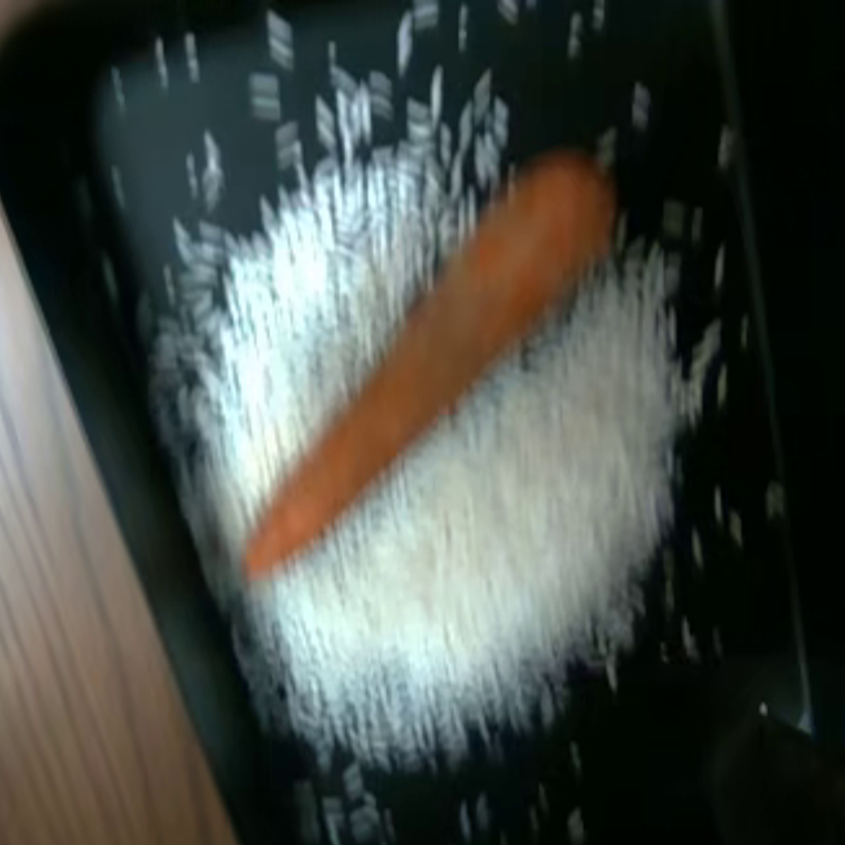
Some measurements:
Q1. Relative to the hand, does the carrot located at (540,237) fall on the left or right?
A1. Right.

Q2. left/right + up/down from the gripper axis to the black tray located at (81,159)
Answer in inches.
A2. Left 2.2 inches, up 2.0 inches.

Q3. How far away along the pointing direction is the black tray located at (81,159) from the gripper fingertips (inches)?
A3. 5.6 inches.

